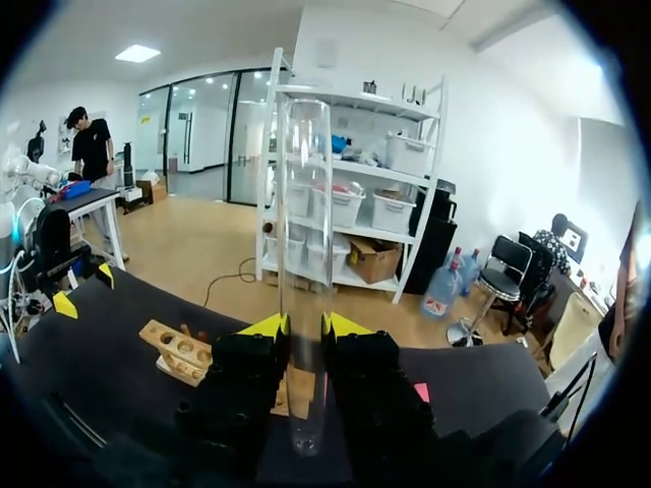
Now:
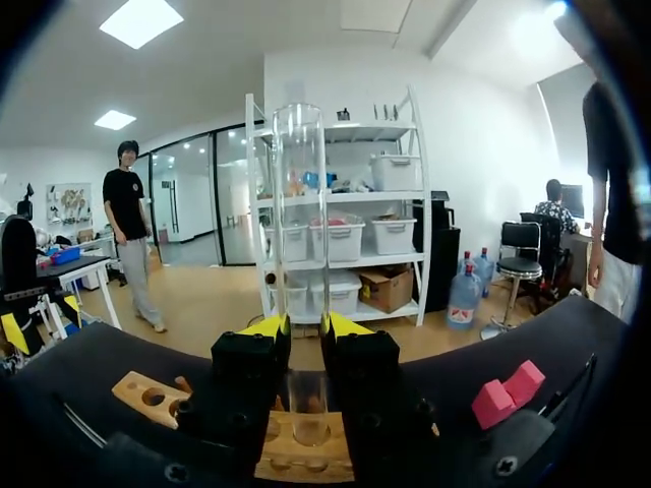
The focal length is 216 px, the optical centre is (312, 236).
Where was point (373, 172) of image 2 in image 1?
[387, 147]
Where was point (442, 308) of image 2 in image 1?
[420, 293]
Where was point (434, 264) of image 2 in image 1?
[423, 251]
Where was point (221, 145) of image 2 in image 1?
[244, 85]
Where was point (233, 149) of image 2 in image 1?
[256, 90]
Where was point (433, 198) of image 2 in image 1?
[440, 188]
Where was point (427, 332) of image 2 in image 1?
[400, 311]
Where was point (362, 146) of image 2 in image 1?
[383, 119]
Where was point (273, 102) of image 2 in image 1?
[302, 56]
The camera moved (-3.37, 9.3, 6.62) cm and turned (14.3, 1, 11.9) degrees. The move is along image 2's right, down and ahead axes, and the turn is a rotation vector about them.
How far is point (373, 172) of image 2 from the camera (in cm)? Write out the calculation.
Match in image 1: (387, 147)
Lens distortion: too large to triangulate
Depth by eye ≈ 143.0 cm
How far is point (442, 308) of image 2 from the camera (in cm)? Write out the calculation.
Match in image 1: (420, 293)
Lens distortion: too large to triangulate
Depth by eye ≈ 150.7 cm
